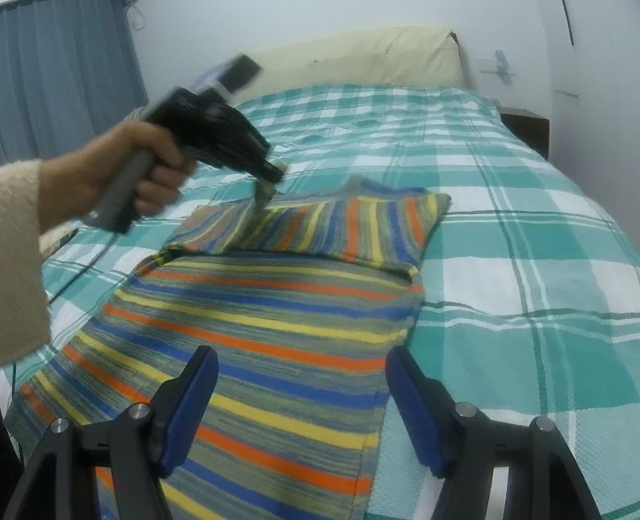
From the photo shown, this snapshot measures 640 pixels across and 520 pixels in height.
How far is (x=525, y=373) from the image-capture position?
0.150 meters

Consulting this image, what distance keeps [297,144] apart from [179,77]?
1.742 meters

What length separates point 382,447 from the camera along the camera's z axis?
0.138 metres

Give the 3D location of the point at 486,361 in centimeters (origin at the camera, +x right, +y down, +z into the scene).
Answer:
(11.2, 6.6, 16.7)

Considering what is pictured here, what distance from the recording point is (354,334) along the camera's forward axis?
8.26 inches

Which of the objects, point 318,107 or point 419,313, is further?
point 318,107

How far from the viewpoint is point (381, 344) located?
19.6cm

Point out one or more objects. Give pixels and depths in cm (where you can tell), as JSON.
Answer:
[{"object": "cream headboard", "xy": [372, 55], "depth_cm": 132.4}, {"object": "striped knit sweater", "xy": [276, 328], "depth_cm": 23.2}, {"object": "dark bedside table", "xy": [526, 123], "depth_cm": 111.8}, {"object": "grey curtain", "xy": [22, 83]}]

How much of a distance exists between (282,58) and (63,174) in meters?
1.750

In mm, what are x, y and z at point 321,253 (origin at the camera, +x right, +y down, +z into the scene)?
(1, -7, 319)

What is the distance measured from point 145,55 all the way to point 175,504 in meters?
2.942

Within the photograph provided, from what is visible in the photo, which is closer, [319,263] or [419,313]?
[419,313]

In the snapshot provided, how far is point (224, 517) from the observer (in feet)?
0.368

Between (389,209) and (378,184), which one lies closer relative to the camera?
(389,209)

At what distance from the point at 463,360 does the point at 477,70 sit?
6.140 feet

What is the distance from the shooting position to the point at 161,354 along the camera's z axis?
0.222 m

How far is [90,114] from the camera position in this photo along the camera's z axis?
154.2 cm

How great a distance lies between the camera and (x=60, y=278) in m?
0.424
